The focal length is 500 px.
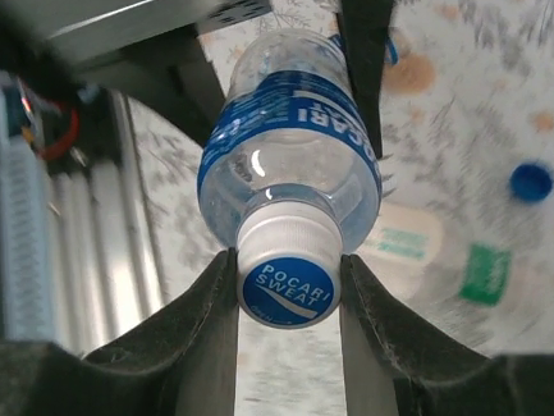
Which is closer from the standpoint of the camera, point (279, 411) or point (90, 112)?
point (279, 411)

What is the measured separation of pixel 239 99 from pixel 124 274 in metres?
0.282

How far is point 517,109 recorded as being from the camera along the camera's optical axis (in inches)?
16.16

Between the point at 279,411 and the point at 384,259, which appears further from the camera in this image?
the point at 384,259

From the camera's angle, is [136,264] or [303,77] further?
[136,264]

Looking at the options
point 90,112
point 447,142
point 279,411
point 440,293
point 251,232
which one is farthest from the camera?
point 90,112

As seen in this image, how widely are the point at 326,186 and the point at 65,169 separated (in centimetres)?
37.6

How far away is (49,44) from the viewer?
11.1 centimetres

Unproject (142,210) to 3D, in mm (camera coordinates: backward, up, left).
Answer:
(-442, -2, 116)

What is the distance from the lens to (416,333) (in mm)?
88

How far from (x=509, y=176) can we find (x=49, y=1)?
0.371m

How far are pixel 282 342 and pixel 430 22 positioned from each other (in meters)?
0.447

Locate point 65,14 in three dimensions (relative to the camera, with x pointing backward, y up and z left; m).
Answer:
(-0.103, 0.039, 0.043)

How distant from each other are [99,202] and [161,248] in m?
0.079

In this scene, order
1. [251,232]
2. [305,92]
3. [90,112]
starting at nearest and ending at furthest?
1. [251,232]
2. [305,92]
3. [90,112]

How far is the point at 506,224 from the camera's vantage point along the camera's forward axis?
0.377 m

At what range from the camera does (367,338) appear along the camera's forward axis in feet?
0.273

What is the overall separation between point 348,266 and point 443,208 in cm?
28.4

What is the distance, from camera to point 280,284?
0.115m

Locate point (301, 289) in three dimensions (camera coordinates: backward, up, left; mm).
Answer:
(-111, -18, -5)

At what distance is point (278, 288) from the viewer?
0.111 meters

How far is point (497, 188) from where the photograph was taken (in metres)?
0.389

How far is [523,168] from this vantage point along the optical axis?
1.247ft
